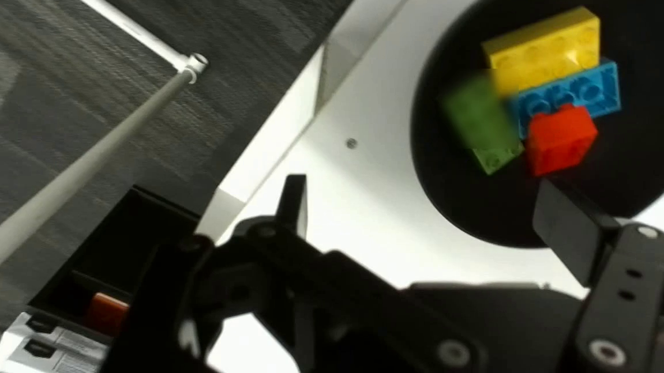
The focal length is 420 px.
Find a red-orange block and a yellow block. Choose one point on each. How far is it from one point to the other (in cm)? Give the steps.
Red-orange block: at (562, 139), depth ~ 25.6 cm
Yellow block: at (548, 53), depth ~ 24.9 cm
Offset across the image ~ 5.2 cm
Depth offset = 25.6 - 24.9 = 0.7 cm
Straight-line distance = sqrt(offset across the image**2 + depth offset**2) = sqrt(5.2**2 + 0.7**2) = 5.2 cm
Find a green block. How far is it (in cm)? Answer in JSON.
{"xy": [493, 157], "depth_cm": 28.7}
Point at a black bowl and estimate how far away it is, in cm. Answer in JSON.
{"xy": [450, 199], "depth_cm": 27.4}
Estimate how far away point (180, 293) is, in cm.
8.9
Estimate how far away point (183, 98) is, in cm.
117.1
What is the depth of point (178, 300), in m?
0.087
